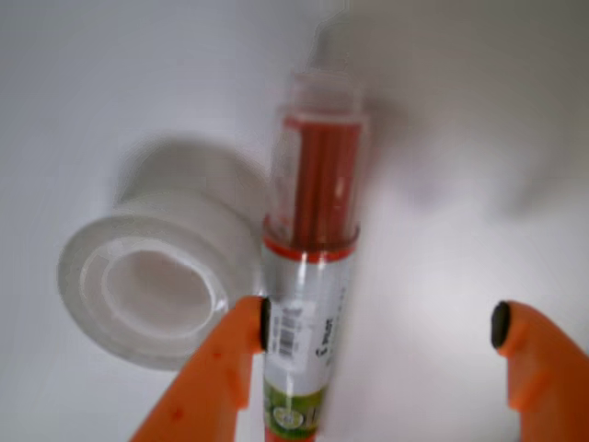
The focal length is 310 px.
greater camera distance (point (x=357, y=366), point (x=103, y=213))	point (x=357, y=366)
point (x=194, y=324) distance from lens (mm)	84
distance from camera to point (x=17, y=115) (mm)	75
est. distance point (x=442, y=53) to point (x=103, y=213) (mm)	91
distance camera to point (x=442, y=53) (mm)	65
